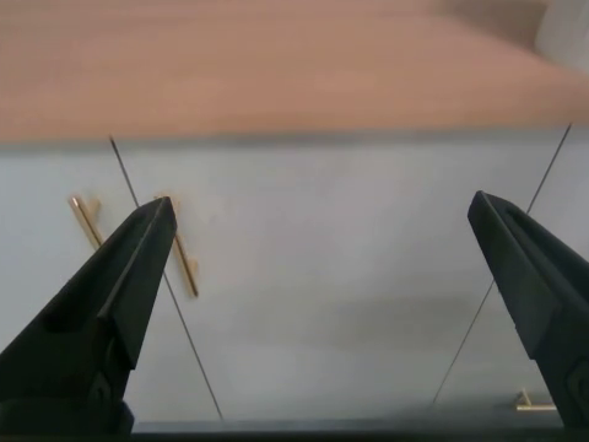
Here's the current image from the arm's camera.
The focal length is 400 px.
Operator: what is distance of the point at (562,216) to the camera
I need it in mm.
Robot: Estimated at 416 millimeters.
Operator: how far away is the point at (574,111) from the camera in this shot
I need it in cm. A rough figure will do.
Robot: About 30 centimeters.
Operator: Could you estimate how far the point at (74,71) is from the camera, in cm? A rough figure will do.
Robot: Somewhere near 31 centimeters.
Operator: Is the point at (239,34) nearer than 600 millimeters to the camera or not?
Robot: yep
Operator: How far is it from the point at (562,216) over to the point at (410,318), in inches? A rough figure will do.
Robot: 9 inches
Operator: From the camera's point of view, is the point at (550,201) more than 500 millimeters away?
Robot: nope
